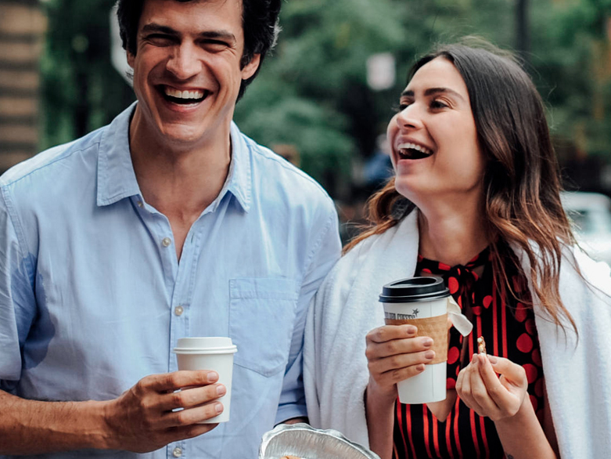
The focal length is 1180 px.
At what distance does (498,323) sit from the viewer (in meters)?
2.78

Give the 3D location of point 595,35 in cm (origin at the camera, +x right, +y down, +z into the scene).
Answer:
(725, -484, 2945)

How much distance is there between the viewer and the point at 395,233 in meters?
2.92

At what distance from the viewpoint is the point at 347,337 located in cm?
268

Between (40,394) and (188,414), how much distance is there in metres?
0.45

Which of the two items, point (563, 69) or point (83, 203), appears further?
point (563, 69)

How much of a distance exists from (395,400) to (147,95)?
0.88 m

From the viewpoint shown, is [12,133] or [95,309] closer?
[95,309]

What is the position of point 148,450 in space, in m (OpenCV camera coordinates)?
(-0.30, 0.42, 2.23)

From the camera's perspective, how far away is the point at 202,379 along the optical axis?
2099 millimetres

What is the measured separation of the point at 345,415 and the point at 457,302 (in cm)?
39

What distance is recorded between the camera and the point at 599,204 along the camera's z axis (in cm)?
2058

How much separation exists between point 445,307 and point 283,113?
20.8m

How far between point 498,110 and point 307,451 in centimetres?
93

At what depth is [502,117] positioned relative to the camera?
280 cm

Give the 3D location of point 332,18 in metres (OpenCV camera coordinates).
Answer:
(0.52, -4.15, 23.20)

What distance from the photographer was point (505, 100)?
281 cm

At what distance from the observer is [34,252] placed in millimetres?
2424

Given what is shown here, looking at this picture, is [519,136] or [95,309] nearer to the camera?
[95,309]

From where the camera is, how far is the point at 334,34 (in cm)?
2334

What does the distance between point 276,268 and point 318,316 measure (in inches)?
8.0

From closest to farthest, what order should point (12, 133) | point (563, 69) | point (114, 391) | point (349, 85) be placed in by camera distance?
1. point (114, 391)
2. point (12, 133)
3. point (349, 85)
4. point (563, 69)

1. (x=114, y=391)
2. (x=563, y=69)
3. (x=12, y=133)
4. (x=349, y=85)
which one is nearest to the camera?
(x=114, y=391)
